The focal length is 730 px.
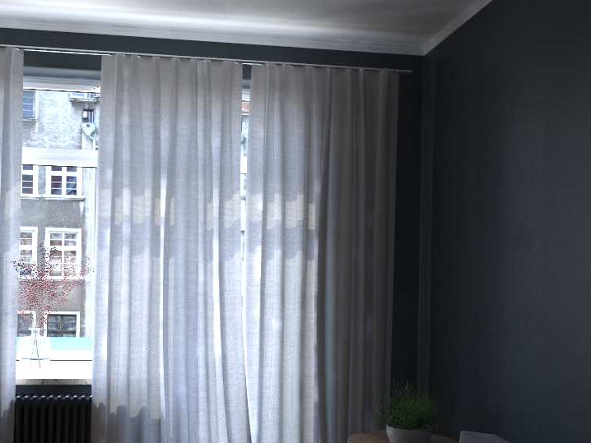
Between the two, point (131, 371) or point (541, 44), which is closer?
point (541, 44)

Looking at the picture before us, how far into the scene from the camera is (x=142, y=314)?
14.1ft

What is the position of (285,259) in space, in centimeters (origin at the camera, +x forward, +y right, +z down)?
(443, -6, 23)

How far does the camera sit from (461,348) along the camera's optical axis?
13.5 feet

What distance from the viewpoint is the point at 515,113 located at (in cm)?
360

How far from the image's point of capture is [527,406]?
3.34 m

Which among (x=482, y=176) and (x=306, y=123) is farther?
(x=306, y=123)

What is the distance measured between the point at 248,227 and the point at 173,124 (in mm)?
757

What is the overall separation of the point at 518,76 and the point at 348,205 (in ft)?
4.35

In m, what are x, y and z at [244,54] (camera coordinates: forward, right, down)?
(4.68, -0.33, -1.05)

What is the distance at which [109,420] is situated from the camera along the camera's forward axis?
4.18 metres

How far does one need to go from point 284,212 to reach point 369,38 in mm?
1259

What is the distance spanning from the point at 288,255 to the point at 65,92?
1.78m

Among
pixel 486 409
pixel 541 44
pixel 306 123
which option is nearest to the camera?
pixel 541 44

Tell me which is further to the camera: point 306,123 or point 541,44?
point 306,123

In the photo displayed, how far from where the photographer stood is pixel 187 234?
14.3 ft

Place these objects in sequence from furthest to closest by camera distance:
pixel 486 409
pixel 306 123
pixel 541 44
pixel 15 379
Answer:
pixel 306 123
pixel 15 379
pixel 486 409
pixel 541 44

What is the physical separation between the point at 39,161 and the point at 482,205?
107 inches

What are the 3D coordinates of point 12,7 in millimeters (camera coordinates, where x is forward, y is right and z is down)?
(4244, -1632, -1233)

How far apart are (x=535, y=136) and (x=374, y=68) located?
4.88 feet

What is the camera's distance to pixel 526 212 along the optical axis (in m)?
3.44

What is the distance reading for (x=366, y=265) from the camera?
451 centimetres

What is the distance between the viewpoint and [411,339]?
4.77 metres
